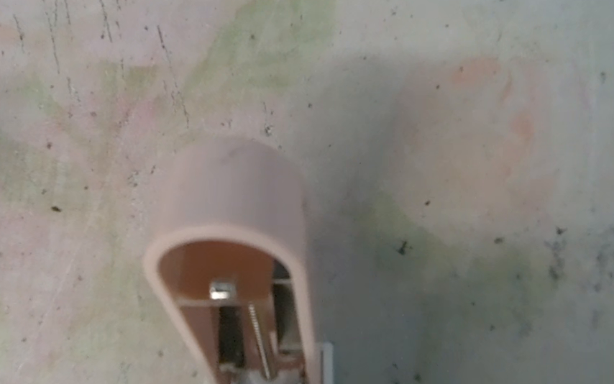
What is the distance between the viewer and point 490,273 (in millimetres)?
125

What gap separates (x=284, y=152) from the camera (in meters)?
0.135

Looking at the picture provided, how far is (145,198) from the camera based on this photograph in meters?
0.135

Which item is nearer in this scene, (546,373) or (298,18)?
(546,373)

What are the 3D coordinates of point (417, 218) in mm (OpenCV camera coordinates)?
(28, 6, 129)

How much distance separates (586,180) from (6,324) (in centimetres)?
15.9

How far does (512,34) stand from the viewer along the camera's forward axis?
0.137m

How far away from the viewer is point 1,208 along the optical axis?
138 mm

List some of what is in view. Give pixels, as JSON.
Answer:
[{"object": "pink-lidded stapler", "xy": [235, 219]}]

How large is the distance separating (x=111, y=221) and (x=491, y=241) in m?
0.102

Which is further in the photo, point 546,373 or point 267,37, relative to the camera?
point 267,37

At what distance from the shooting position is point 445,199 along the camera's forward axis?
0.424 ft

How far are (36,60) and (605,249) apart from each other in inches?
6.59

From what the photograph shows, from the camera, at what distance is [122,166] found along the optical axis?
0.452 ft

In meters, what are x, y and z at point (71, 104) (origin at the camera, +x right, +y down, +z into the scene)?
(-0.073, -0.025, 0.143)

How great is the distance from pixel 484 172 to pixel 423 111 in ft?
0.070

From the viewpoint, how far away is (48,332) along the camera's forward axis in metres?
0.130
